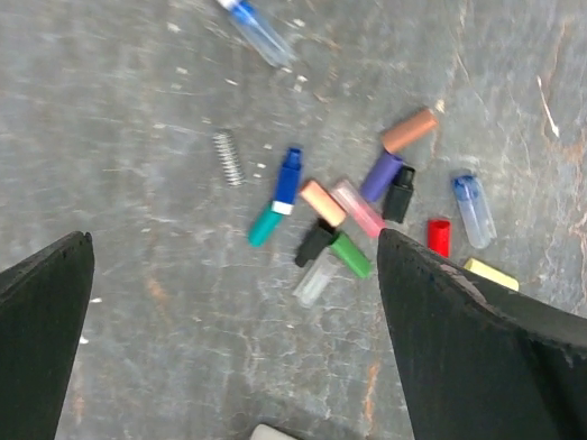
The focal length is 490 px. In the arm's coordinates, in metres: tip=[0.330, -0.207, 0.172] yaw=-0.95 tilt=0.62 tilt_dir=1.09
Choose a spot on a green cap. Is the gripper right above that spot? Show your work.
Green cap: pixel (346, 249)
Spot straight below the gripper: (316, 126)
Gap right in the image ≈ 0.023 m
Gap up in the image ≈ -0.076 m
Image right, in the arm's axes = (cos(yaw), sin(yaw)) = (cos(-0.95), sin(-0.95)) = (0.582, -0.813)
Image up, in the arm's axes = (-sin(yaw), cos(yaw)) = (0.813, 0.582)
Move = gap right * image right + gap up * image up = 0.023 * (0.582, -0.813) + (-0.076) * (0.813, 0.582) = (-0.048, -0.063) m
Target = tip + move = (0.330, -0.207) + (-0.048, -0.063) = (0.282, -0.270) m
Length of the move = sqrt((-0.048)^2 + (-0.063)^2) = 0.079 m
Lined up (within 0.02 m)? 0.079 >= 0.02, so no
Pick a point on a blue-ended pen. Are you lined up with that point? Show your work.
Blue-ended pen: pixel (247, 19)
Spot straight below the gripper: (316, 126)
Gap right in the image ≈ -0.040 m
Gap up in the image ≈ 0.061 m
Image right, in the arm's axes = (cos(yaw), sin(yaw)) = (cos(-0.95), sin(-0.95)) = (0.582, -0.813)
Image up, in the arm's axes = (-sin(yaw), cos(yaw)) = (0.813, 0.582)
Move = gap right * image right + gap up * image up = -0.040 * (0.582, -0.813) + 0.061 * (0.813, 0.582) = (0.026, 0.068) m
Target = tip + move = (0.330, -0.207) + (0.026, 0.068) = (0.356, -0.139) m
Length of the move = sqrt(0.026^2 + 0.068^2) = 0.073 m
Lined up (within 0.02 m)? 0.073 >= 0.02, so no
